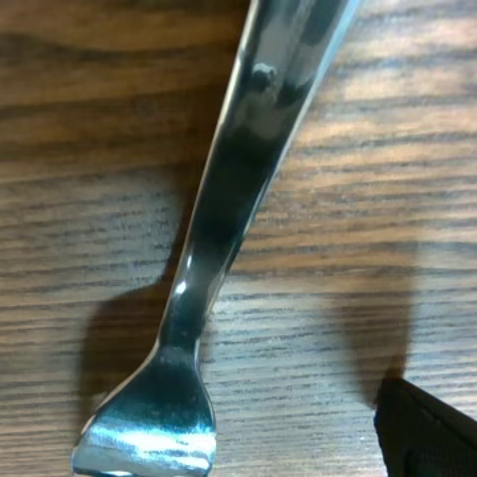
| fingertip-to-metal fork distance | 1.6cm. |
